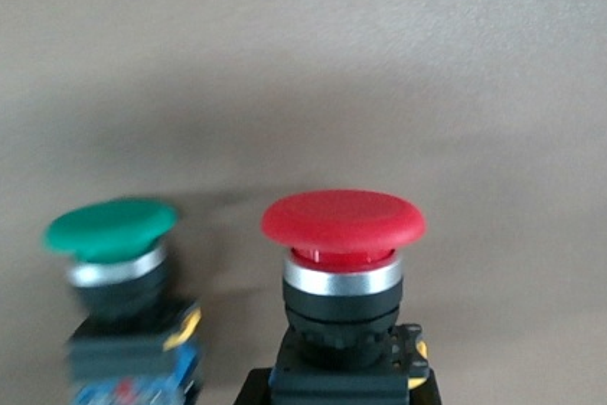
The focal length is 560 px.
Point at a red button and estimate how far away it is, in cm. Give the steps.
Location: (343, 231)
Opposite edges: (263, 231), (424, 231)
Span in pixels = 424 - 263 = 161 px
Real span ≈ 3.9 cm
Depth = focal length · real span / span in pixels = 560 · 3.9 / 161 = 13.6 cm
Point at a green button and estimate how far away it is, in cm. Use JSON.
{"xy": [117, 231], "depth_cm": 17.7}
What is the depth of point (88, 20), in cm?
18.4
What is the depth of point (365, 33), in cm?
19.0
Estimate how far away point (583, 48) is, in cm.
19.5
